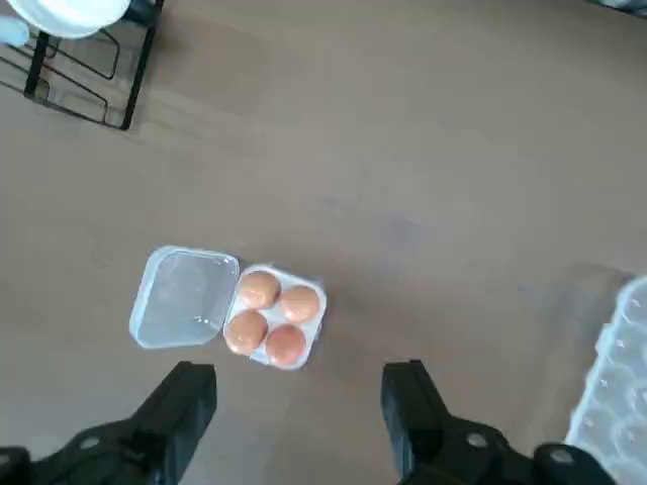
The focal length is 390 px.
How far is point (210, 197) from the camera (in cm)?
46.9
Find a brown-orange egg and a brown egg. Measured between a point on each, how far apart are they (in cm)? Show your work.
Brown-orange egg: at (259, 287), depth ≈ 41.3 cm
Brown egg: at (246, 332), depth ≈ 42.1 cm
Difference in the image plane ≈ 5.2 cm
Depth difference = 42.1 - 41.3 = 0.8 cm
Straight-line distance = √(difference in the image plane² + depth difference²) = √(5.2² + 0.8²) = 5.3 cm
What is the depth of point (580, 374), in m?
0.445
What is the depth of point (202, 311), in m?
0.441
